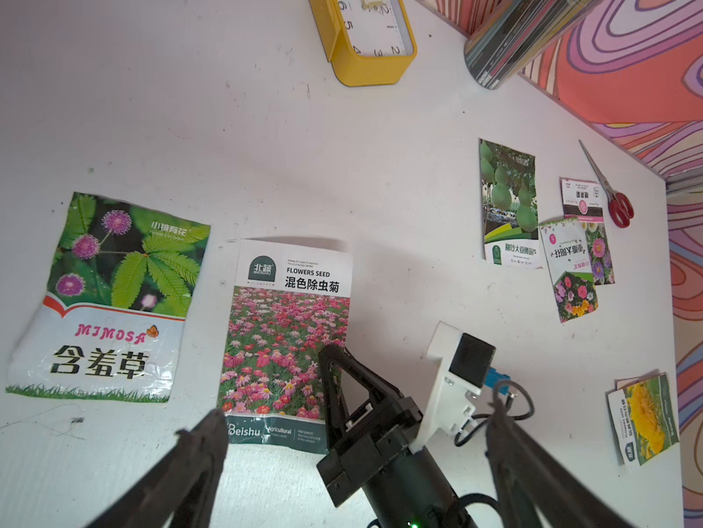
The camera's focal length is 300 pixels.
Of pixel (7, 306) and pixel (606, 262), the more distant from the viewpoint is pixel (606, 262).
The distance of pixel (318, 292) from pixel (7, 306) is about 9.3 in.
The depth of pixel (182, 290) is 10.2 in.
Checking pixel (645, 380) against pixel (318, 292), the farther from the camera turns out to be pixel (645, 380).
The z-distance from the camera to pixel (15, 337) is 8.5 in.
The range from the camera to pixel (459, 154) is 16.2 in.
